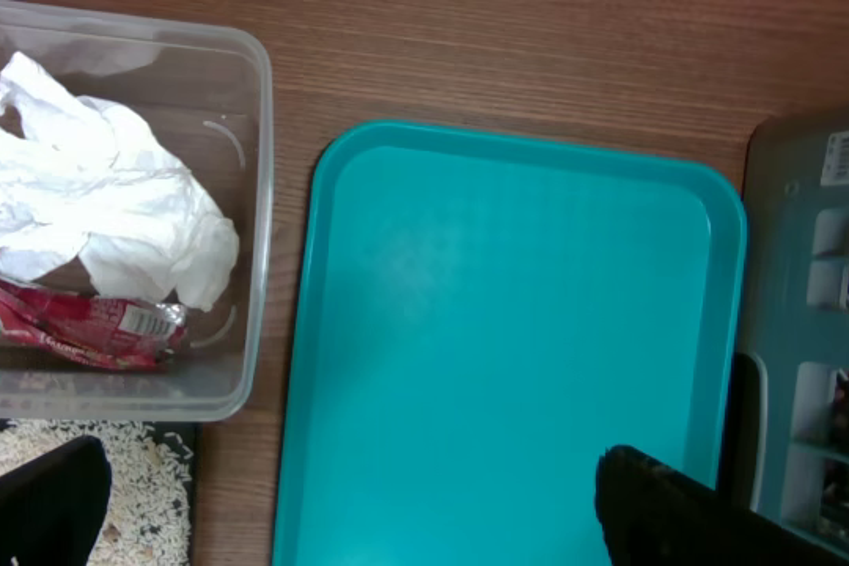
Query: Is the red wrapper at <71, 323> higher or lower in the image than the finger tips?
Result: Higher.
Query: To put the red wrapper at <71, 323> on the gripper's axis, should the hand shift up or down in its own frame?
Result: Down.
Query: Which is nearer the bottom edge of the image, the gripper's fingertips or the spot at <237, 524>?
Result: The spot at <237, 524>.
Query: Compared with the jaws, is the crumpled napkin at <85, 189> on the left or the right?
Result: Left.
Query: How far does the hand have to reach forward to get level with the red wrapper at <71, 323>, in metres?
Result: Roughly 0.191 m.
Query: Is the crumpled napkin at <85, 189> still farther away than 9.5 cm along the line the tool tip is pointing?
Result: Yes.
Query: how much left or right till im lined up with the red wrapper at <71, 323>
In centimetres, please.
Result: 16.9 cm to the left.
